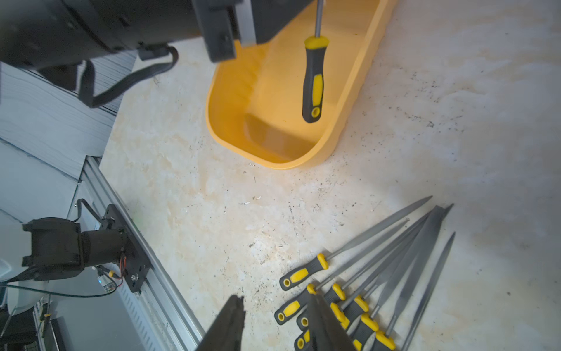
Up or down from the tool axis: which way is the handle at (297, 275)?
down
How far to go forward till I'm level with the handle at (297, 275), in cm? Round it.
10 centimeters
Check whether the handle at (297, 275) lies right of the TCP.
yep
